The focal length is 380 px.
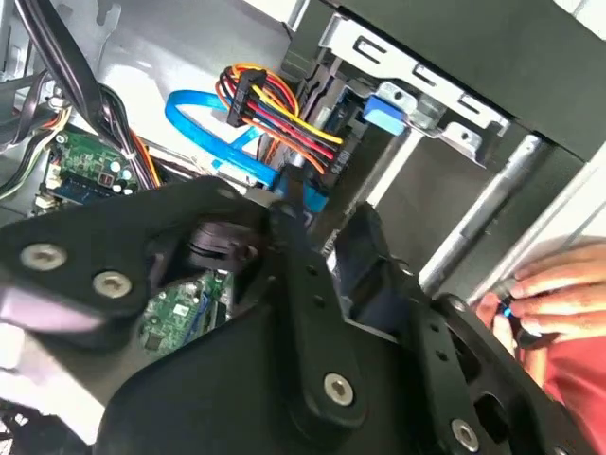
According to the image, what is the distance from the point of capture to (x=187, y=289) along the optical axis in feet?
1.188

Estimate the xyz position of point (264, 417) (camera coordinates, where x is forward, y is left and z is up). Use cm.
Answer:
(6.1, 0.6, -3.1)

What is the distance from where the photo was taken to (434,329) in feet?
0.309

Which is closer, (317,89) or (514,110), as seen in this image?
(514,110)

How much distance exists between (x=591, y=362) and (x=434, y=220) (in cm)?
56.4

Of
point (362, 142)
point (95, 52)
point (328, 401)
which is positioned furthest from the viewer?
point (95, 52)

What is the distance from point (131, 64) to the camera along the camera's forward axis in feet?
0.919

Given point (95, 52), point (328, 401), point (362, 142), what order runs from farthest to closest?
point (95, 52), point (362, 142), point (328, 401)

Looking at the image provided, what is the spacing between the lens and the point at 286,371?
0.068 meters

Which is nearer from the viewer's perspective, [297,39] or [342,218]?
[297,39]

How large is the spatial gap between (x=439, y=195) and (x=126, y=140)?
7.61 inches

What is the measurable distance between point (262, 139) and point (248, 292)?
0.596 feet

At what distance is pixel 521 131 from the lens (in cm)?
15.0

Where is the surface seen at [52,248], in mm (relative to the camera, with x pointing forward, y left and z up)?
(68, 45, -4)

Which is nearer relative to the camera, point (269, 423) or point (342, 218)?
point (269, 423)

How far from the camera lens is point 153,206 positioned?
3.59 inches

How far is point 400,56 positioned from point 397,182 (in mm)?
163

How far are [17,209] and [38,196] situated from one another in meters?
0.051

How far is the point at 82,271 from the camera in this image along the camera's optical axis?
6.7cm

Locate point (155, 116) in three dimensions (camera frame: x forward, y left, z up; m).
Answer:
(0.300, 0.116, 0.088)

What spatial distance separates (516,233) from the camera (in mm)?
168

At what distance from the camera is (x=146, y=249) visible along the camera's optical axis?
3.15 inches

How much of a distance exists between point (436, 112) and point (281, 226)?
3.75 inches
